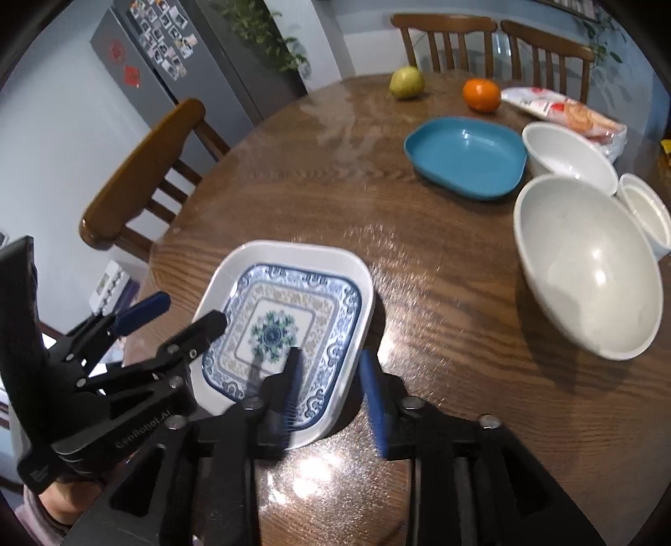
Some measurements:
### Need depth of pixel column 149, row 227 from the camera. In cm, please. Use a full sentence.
Along the camera's viewing axis, pixel column 149, row 227 is 121.9cm out.

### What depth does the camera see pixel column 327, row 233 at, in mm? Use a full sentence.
Pixel column 327, row 233 is at a depth of 240mm.

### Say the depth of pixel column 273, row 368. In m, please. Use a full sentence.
Pixel column 273, row 368 sits 0.182m from the camera.

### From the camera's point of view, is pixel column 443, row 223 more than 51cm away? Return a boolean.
False

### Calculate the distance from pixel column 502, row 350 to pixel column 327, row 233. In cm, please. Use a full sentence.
A string stretched from pixel column 502, row 350 to pixel column 327, row 233 would measure 18.0cm.

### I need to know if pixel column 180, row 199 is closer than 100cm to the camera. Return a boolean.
True

